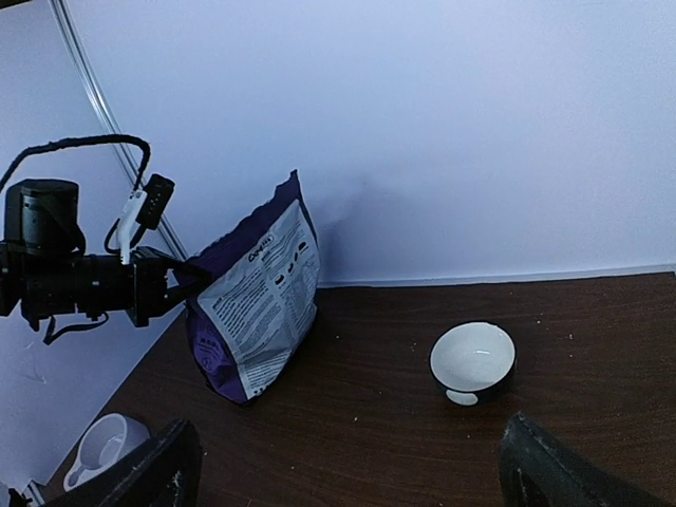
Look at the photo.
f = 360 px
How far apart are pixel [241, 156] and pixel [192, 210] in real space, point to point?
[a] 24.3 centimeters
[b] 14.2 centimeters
a

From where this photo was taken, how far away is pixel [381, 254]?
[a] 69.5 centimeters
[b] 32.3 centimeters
a

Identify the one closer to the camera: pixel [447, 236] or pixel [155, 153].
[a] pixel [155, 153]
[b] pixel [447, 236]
b

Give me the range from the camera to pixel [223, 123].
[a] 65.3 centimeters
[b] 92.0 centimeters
a

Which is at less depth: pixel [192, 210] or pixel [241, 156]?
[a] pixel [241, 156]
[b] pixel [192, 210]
a

